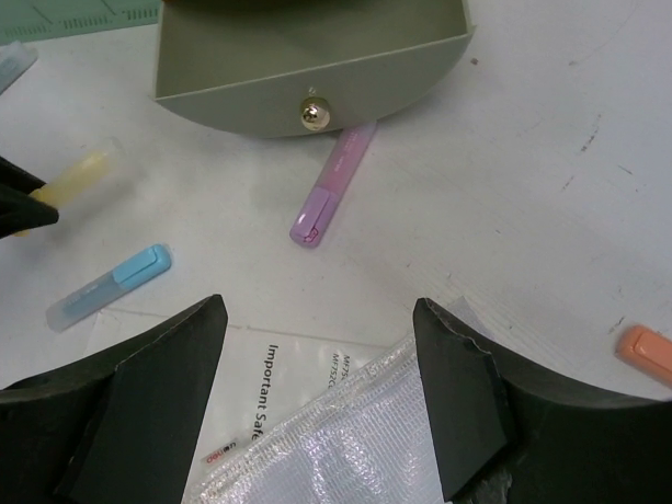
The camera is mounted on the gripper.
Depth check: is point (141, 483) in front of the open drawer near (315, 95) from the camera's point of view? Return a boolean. true
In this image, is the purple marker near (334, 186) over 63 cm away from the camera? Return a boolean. false
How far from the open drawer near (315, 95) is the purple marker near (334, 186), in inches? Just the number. 2.7
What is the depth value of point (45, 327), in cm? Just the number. 37.4
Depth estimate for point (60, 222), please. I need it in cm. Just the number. 40.4
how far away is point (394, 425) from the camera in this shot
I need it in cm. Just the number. 27.2
